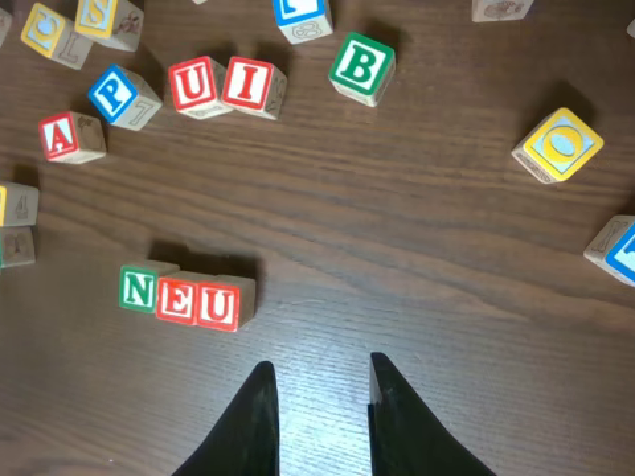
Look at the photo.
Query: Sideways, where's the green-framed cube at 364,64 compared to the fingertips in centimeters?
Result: right by 3.1
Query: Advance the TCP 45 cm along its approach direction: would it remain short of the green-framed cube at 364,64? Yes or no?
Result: No
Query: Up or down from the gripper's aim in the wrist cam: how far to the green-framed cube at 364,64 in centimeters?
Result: up by 5.9
